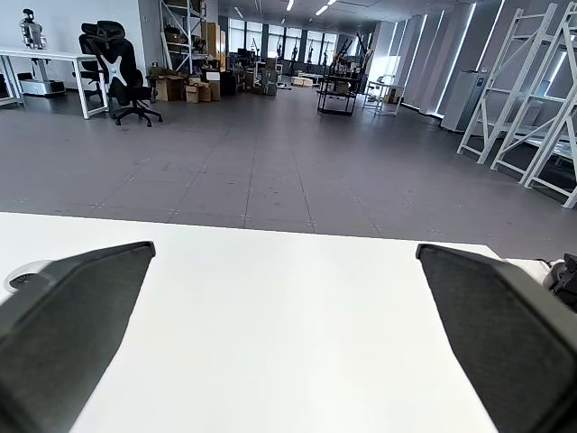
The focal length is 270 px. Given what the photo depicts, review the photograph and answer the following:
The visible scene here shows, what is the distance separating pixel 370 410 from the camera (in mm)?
247

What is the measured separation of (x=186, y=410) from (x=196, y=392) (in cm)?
1.6

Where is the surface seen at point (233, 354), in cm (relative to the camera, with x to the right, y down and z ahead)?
(-5.5, 12.4, 27.6)

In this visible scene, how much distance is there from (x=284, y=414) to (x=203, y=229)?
0.310m

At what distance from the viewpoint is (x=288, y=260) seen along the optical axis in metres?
0.418

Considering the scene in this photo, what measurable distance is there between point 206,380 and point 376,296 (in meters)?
0.237

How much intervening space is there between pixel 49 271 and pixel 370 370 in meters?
0.292

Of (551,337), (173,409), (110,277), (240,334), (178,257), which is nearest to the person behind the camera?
(551,337)

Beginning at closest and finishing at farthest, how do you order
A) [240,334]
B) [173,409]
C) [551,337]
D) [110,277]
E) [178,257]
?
[551,337] → [110,277] → [173,409] → [240,334] → [178,257]

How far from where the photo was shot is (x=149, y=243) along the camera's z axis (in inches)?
3.79

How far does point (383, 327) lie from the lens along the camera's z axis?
13.02 inches

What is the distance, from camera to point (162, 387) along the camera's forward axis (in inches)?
9.51

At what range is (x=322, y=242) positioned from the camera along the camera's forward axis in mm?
471

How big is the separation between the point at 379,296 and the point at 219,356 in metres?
0.223

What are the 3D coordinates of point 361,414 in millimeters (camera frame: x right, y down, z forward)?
(65, 162, 243)

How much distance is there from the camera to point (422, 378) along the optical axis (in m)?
0.281

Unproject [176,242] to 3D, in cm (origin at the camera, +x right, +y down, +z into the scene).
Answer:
(-17.1, 1.6, 41.9)

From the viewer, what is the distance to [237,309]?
326 mm

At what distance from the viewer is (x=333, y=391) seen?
0.843 ft

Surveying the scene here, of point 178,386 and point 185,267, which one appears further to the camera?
point 185,267

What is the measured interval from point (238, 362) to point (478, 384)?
0.243 metres

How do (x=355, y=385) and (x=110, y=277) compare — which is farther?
(x=355, y=385)
